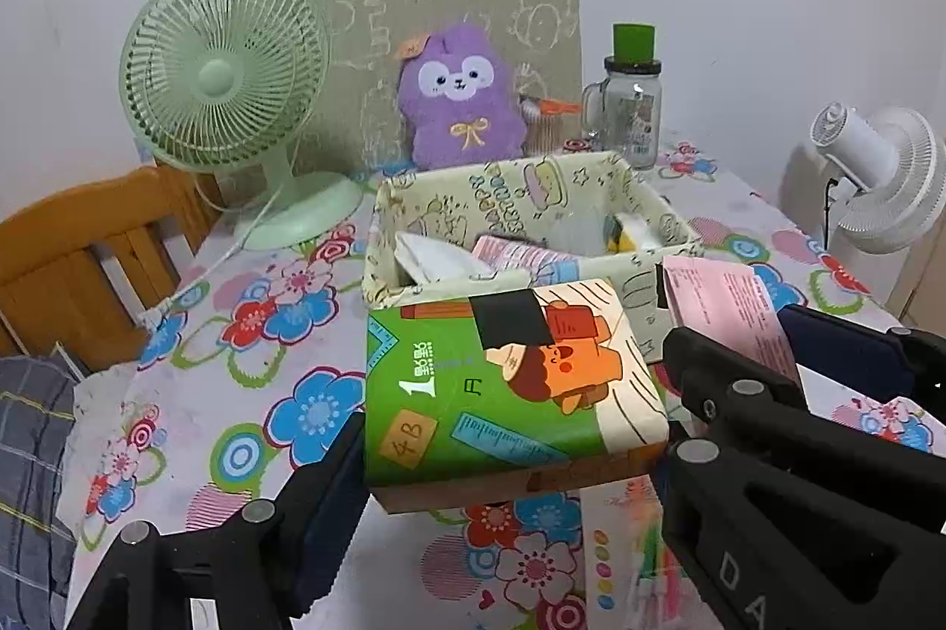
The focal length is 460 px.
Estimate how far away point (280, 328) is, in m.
0.37
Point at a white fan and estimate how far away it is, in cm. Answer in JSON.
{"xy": [896, 163], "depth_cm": 56.6}
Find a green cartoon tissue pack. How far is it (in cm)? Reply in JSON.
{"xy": [514, 392], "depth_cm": 10.6}
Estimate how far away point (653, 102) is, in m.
0.52
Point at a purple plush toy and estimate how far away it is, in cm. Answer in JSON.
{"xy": [455, 93], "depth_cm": 50.1}
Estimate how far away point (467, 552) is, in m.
0.22
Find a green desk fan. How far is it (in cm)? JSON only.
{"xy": [227, 51], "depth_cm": 30.5}
